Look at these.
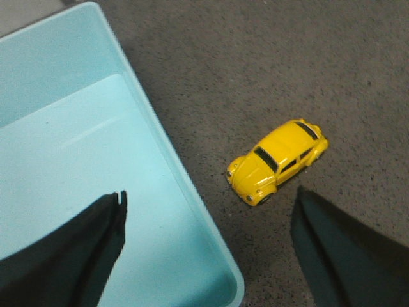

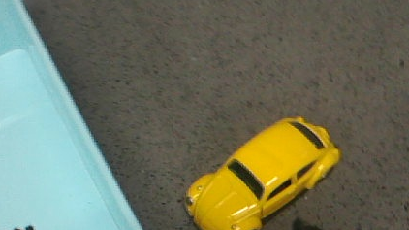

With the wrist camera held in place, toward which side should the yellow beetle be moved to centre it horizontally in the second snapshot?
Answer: Left.
